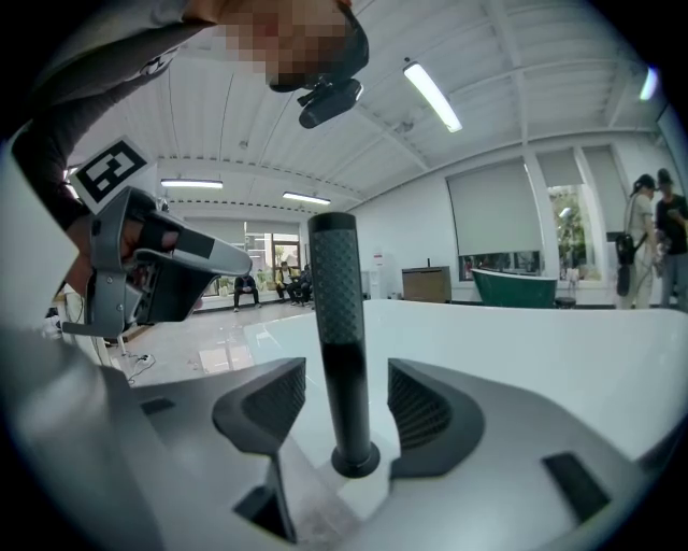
Operator: Figure out whether the surface at (259, 253) or the surface at (443, 205) is nearer the camera.
Robot: The surface at (443, 205).
Operator: Give the depth of the surface at (460, 293) relative to the camera. Report lengths in cm. A rough figure will do. Don't use digits.
Robot: Two hundred fifty-nine centimetres.
Operator: Camera-to-surface at (383, 196) range, in cm? A rough figure will do. Don't use digits.
Robot: Three hundred sixty-four centimetres.
Operator: Distance of the surface at (456, 274) from the lens, in cm? A rough figure will do. Don't use digits.
Robot: Two hundred sixty-five centimetres.
Operator: What's the distance to the surface at (346, 169) from the camera position, in cm? A rough figure will do. Don't use digits.
Robot: Two hundred eighty-nine centimetres.
Operator: What distance separates the surface at (443, 205) from the surface at (346, 169), in cm? A rough figure will do. Don't use digits.
Robot: Two hundred one centimetres.
Operator: Depth reading at the surface at (448, 284), in cm? A rough figure will do. Don't use digits.
Robot: Two hundred fifty-one centimetres.
